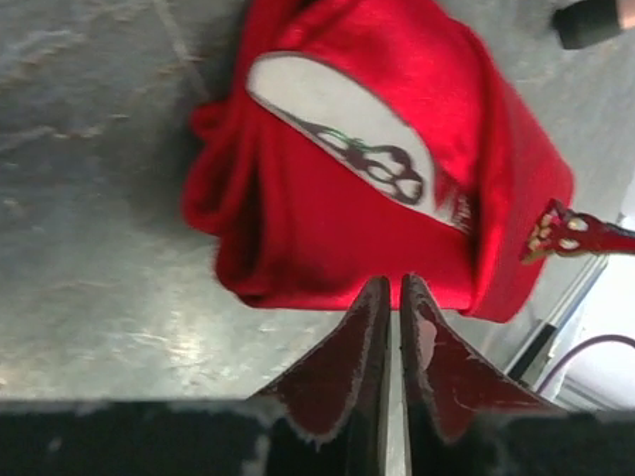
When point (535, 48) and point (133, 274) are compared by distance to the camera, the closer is point (133, 274).
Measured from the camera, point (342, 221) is 152mm away.
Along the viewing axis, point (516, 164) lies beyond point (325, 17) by 97mm.
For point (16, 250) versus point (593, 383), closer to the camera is point (16, 250).
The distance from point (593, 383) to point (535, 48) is 674mm.
